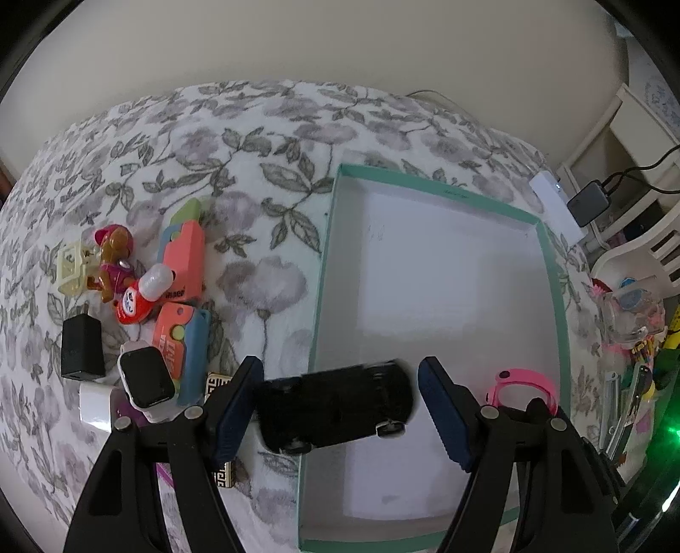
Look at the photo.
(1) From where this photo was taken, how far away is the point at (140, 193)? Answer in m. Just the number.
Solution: 0.208
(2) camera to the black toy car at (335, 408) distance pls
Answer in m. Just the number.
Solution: 0.090
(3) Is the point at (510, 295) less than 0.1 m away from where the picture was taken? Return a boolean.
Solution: False
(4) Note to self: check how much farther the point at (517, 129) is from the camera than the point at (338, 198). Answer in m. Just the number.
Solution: 0.124
